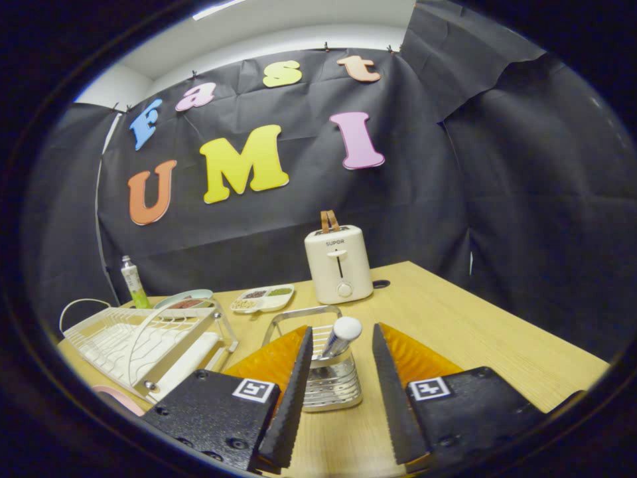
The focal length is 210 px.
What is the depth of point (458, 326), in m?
0.256
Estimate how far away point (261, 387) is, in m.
0.061
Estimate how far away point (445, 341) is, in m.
0.232
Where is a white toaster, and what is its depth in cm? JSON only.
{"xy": [335, 249], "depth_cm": 39.0}
